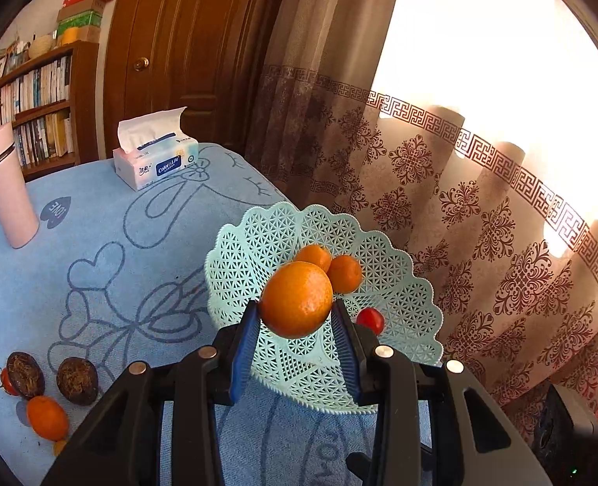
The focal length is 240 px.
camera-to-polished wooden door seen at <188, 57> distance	0.774 meters
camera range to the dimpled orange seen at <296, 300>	0.105 meters
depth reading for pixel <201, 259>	0.234 meters
